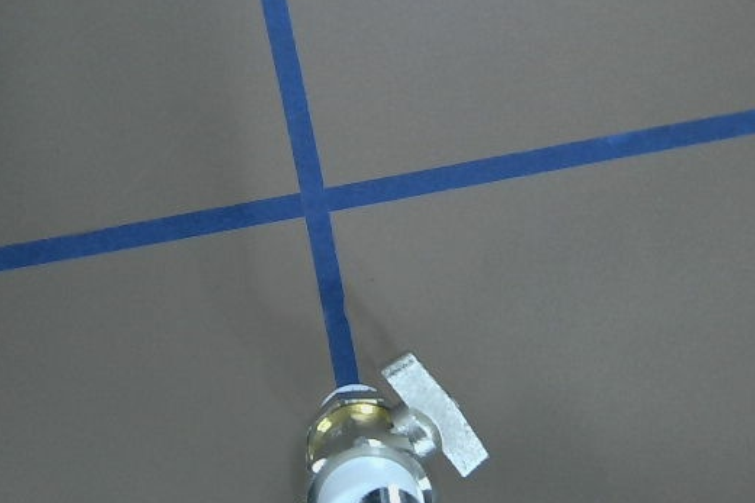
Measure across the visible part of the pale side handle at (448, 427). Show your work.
True span ~ 4.6 cm
Edges: (397, 360), (478, 465)
Span in the image = sqrt((478 - 397)**2 + (465 - 360)**2) = 133 px
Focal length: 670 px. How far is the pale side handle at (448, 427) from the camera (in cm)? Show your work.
Depth = focal length * true span / span in the image = 670 * 4.6 / 133 = 23.2 cm
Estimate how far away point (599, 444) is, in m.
0.281
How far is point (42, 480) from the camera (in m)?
0.280
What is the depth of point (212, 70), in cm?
26.6
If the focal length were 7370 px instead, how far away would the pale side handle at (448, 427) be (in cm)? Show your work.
Depth = focal length * true span / span in the image = 7370 * 4.6 / 133 = 254.9 cm
